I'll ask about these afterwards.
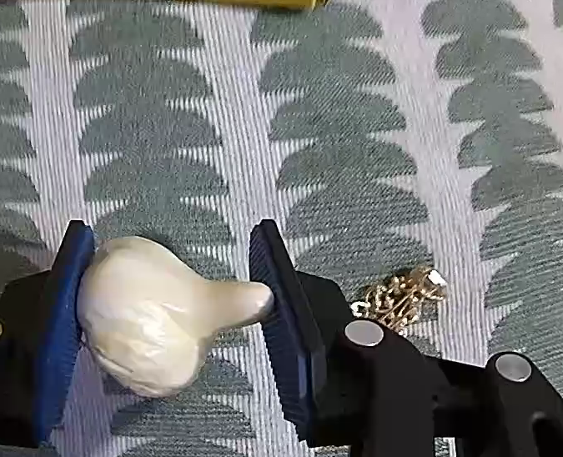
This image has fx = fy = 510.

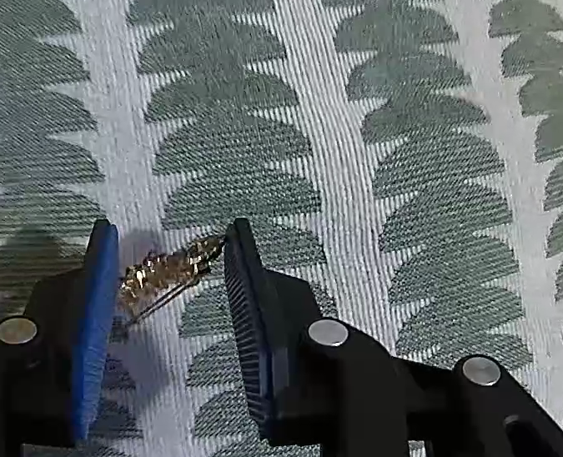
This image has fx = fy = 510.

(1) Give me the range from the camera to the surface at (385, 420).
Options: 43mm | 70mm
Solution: 70mm
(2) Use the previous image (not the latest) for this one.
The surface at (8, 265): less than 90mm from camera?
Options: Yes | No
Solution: No
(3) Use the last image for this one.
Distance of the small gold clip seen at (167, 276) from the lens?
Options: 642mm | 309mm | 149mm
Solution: 149mm
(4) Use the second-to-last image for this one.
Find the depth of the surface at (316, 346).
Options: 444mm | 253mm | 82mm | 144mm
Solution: 82mm
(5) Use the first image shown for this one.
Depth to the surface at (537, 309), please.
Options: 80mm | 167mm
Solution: 167mm
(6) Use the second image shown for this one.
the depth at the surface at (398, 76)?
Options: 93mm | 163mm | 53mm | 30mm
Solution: 163mm
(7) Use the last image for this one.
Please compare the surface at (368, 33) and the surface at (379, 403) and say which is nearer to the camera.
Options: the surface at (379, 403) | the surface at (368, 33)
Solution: the surface at (379, 403)
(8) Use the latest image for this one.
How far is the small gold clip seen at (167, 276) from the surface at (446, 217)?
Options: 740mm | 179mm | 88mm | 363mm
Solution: 88mm
